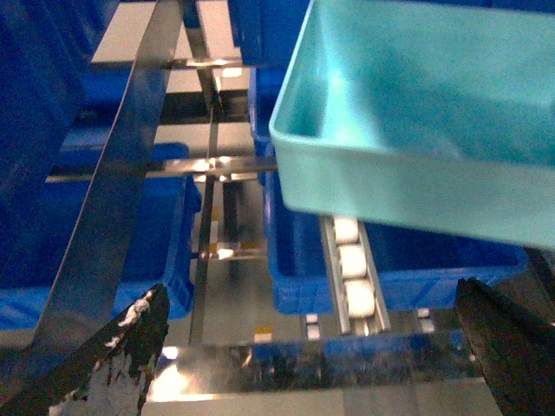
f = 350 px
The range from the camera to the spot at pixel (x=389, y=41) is 41.1 cm.
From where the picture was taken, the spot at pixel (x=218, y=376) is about 25.1 cm away.
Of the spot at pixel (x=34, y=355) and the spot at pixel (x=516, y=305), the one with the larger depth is the spot at pixel (x=34, y=355).
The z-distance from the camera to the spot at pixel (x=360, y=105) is 43.2 cm.
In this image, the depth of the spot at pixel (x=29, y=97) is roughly 33.9 cm.
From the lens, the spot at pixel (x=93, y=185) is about 31.5 cm away.
